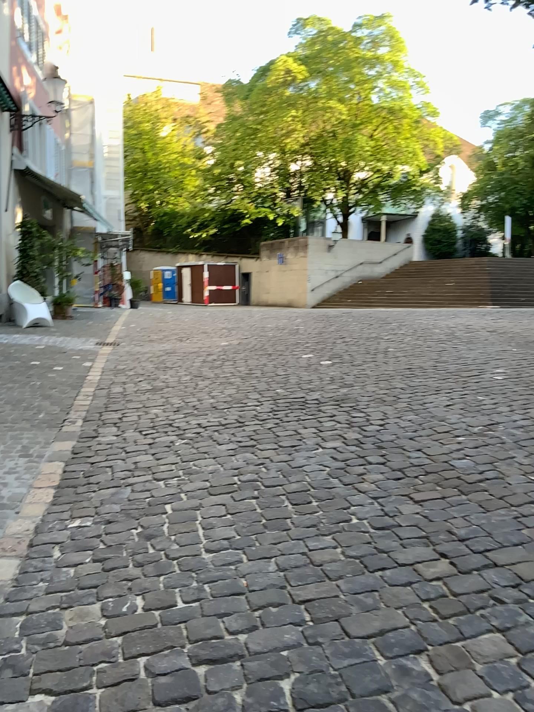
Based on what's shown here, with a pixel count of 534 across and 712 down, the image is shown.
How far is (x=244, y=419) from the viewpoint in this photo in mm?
4887

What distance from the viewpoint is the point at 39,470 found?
3.83 m

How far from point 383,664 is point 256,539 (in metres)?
1.00

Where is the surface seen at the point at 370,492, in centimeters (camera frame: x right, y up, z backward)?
(60, -83, -340)

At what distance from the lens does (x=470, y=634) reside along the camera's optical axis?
2109 mm

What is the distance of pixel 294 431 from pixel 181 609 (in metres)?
2.39

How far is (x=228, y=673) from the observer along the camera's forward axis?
75.6 inches

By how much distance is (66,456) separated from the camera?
161 inches

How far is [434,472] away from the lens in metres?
3.67

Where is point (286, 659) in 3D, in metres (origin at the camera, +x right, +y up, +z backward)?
(0.07, -1.04, -1.98)

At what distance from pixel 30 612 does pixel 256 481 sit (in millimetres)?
1571

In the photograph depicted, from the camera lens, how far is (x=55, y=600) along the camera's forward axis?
7.72 feet

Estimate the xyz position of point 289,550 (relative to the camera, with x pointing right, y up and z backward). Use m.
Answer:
(0.11, -0.94, -2.73)

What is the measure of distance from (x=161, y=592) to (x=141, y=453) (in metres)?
1.82

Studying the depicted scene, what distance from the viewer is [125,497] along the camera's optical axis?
3.36 meters

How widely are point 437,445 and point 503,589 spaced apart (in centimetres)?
185

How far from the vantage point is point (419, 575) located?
249cm
